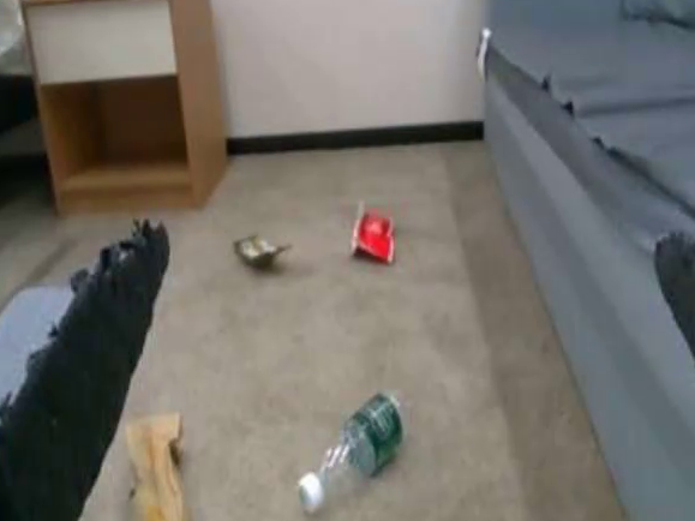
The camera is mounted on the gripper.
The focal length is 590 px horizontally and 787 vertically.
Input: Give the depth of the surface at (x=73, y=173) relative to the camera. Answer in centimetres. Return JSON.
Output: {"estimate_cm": 165.9}
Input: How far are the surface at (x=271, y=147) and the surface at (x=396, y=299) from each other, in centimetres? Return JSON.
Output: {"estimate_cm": 92.5}
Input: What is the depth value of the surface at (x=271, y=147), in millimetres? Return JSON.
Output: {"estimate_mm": 1940}
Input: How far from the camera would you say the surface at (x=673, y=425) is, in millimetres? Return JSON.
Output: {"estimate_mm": 531}
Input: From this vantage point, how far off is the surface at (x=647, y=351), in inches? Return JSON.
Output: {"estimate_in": 21.5}
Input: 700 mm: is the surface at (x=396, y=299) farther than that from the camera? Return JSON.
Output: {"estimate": true}
